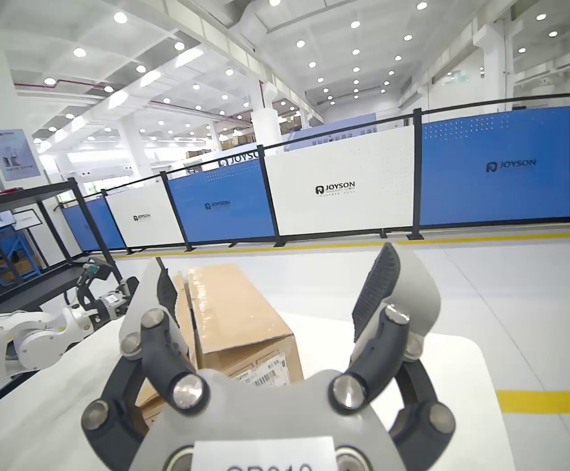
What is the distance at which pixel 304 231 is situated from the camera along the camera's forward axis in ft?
8.44

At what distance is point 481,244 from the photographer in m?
1.76

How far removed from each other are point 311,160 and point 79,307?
2.14 meters

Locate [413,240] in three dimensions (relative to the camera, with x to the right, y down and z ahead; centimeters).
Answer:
(130.9, 5.9, 207.6)

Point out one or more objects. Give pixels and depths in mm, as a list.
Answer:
- box (231, 307): 365 mm

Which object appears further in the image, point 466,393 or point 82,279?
point 82,279

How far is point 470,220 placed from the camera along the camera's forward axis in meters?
1.99

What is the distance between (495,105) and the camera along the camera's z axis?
1634mm

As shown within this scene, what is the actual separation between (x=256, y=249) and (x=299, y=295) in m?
1.11

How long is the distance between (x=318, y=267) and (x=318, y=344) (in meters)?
1.55

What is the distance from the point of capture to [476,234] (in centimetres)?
194.1

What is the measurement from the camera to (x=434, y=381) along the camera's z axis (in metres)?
0.34

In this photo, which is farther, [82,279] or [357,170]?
[357,170]

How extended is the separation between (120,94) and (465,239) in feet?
24.76

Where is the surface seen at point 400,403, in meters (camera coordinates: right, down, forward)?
(0.187, 0.262, 0.321)

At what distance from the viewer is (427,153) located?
1908 millimetres

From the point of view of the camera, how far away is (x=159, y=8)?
3.42 metres

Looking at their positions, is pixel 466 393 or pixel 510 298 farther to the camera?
pixel 510 298
